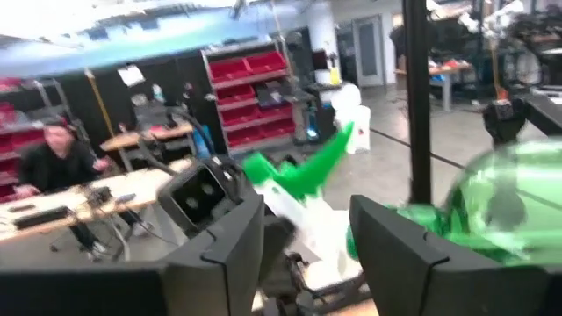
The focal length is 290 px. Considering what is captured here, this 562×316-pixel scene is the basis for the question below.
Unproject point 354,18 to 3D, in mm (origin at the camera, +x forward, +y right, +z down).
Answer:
(5470, 1374, -2746)

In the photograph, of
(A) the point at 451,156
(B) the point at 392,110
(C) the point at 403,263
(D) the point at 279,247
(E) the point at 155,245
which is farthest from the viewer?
(B) the point at 392,110

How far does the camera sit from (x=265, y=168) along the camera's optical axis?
15.7 cm

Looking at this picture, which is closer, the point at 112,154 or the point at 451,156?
the point at 451,156

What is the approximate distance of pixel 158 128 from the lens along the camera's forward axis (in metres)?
4.33

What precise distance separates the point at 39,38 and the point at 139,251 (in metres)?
3.66

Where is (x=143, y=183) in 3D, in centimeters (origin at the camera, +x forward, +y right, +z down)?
(213.3, -105.5, 17.0)

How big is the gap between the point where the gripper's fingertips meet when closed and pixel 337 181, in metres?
3.37

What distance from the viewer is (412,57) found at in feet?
1.82

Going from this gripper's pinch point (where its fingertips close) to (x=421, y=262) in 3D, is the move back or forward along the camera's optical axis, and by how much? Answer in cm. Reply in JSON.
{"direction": "back", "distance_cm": 5.0}

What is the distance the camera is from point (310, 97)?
13.407 ft

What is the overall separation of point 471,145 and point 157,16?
5030mm

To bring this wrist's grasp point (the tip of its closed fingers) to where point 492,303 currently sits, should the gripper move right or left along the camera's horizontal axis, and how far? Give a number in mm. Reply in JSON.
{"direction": "right", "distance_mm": 21}

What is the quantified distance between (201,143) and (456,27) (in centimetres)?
503.0

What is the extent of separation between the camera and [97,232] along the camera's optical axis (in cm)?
276.3

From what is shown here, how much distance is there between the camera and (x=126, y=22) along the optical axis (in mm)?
4438

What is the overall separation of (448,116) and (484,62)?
4.056 ft

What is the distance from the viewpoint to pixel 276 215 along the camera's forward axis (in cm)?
16.7

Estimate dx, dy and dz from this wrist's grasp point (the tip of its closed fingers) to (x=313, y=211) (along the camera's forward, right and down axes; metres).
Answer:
(0.048, 0.007, 0.009)

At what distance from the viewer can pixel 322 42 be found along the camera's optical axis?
195.36 inches

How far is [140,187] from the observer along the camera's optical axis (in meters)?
2.06

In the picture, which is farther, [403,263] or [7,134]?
[7,134]

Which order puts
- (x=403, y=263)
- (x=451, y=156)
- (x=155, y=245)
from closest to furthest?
1. (x=403, y=263)
2. (x=155, y=245)
3. (x=451, y=156)

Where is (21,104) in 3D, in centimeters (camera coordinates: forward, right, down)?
(394.3, -367.5, -79.3)

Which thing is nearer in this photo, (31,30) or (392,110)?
(31,30)

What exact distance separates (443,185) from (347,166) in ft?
3.95

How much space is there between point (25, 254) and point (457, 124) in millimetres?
5970
